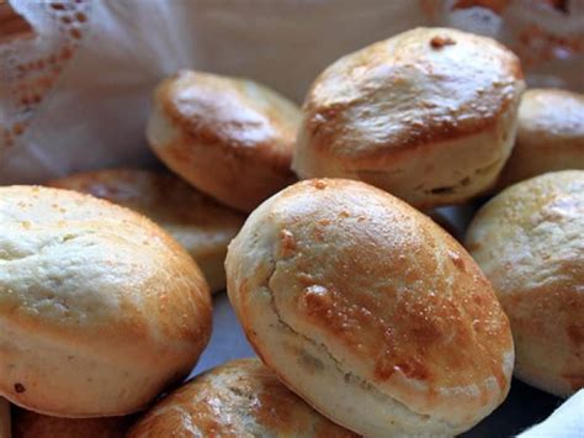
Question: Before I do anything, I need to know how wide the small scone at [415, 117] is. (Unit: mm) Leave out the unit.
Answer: 62

